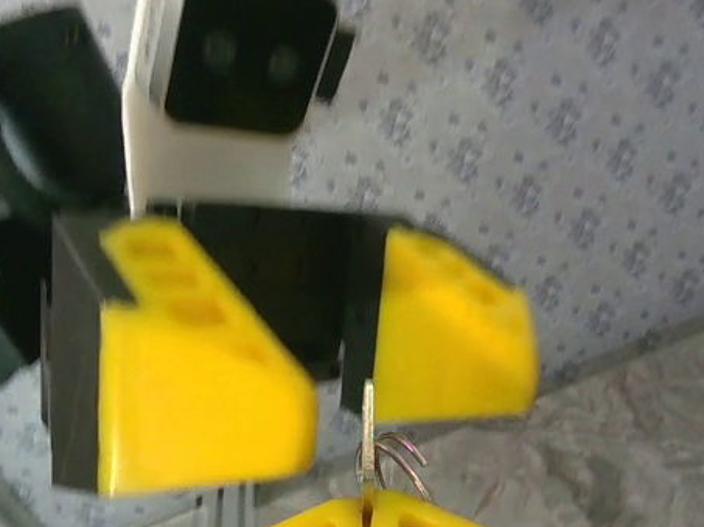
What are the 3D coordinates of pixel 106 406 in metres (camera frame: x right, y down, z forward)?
(-0.040, 0.023, 0.097)

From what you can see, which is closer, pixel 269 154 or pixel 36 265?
pixel 269 154

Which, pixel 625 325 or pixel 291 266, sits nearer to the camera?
pixel 291 266

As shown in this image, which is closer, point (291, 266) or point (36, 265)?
point (291, 266)

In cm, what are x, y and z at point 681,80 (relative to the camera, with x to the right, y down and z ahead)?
(36.0, -20.0, 66.7)

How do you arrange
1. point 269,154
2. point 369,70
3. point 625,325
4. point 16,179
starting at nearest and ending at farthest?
point 269,154, point 16,179, point 369,70, point 625,325

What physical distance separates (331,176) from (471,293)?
50.5 cm

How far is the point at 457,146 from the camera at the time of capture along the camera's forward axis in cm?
65.8

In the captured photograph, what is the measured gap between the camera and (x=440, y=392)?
0.517 feet

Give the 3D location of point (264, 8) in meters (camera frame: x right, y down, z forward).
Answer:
(-0.021, -0.062, 0.151)

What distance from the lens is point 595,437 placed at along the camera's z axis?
2.083 ft

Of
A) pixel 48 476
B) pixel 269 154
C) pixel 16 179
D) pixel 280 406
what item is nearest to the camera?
pixel 280 406

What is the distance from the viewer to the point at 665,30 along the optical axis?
64.6 centimetres

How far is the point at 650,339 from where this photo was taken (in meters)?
0.789

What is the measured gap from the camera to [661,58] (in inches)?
25.81

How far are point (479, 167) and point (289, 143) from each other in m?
0.522

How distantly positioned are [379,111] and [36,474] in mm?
591

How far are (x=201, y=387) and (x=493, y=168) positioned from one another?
617 millimetres

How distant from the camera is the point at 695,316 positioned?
78.7 centimetres

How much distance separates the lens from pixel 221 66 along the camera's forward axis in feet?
0.501

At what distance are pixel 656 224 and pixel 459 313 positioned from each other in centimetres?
67.2

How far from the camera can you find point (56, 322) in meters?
0.119

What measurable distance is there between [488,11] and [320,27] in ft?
1.676
